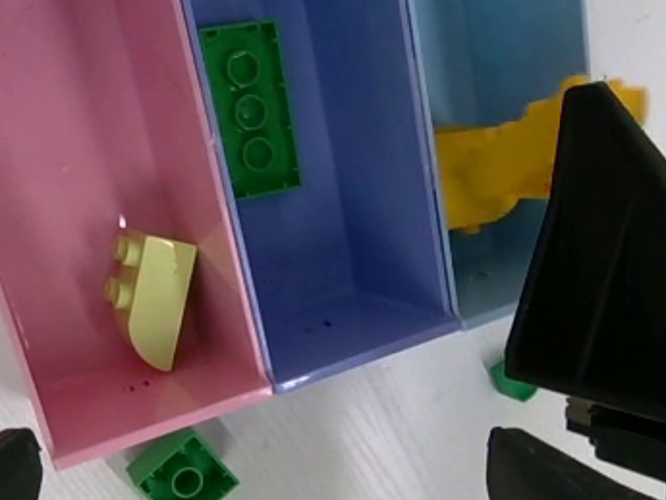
Query: If the camera were level and pointing due north, would the pink tray at pixel x=31, y=180 be toward the east or west?
Result: West.
Query: Suppose a haze effect is added that grows stronger toward the top of the picture; which of the pale yellow brick at pixel x=157, y=296 or the green brick at pixel x=249, y=80 looks hazier?
Result: The green brick.
